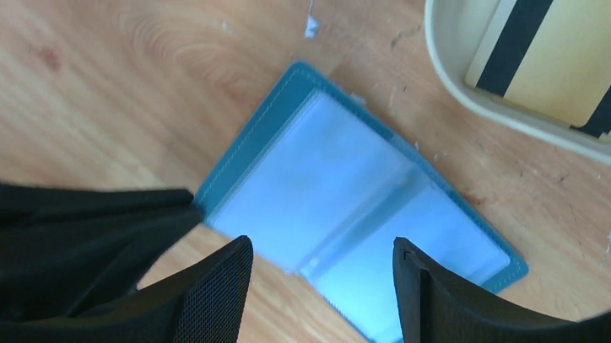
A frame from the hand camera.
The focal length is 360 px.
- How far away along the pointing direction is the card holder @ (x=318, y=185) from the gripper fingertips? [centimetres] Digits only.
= 4.0
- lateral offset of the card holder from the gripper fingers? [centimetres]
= 0.3 to the left
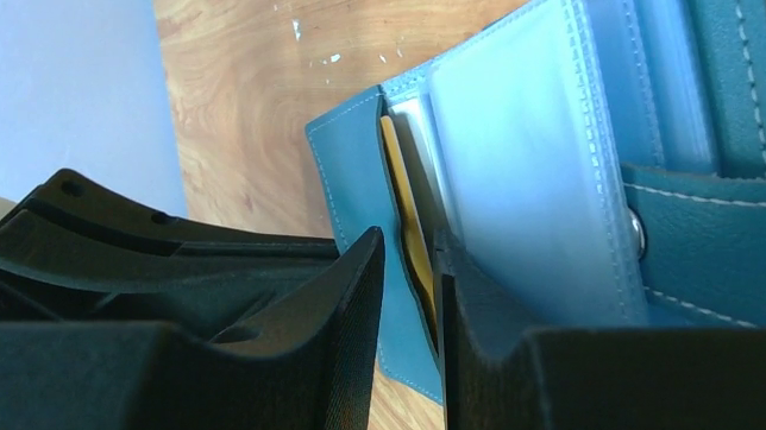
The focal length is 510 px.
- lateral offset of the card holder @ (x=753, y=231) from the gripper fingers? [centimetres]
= 5.1 to the right
